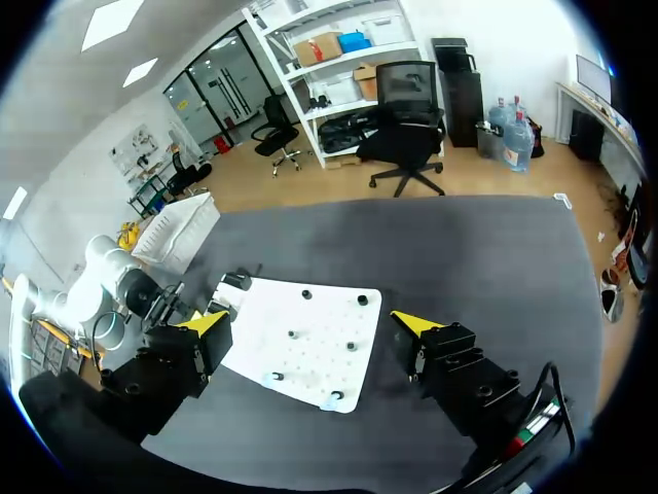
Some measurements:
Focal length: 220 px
Depth estimate for the white slatted box at [185, 227], please. Answer in millimetres.
Answer: 482 millimeters or so.
How far apart are the point at [311, 361] and the white slatted box at [185, 227] in real space, point to point? Answer in millimetres.
Answer: My estimate is 445 millimeters.
Taking depth into account, what's the distance between the point at [231, 166] and the point at [171, 302]? Answer in millimetres.
Answer: Straight line: 3508 millimeters.
Please determine how far apart the point at [380, 327] and the point at [289, 147] are. Answer in millimetres.
Answer: Somewhere around 2946 millimeters.
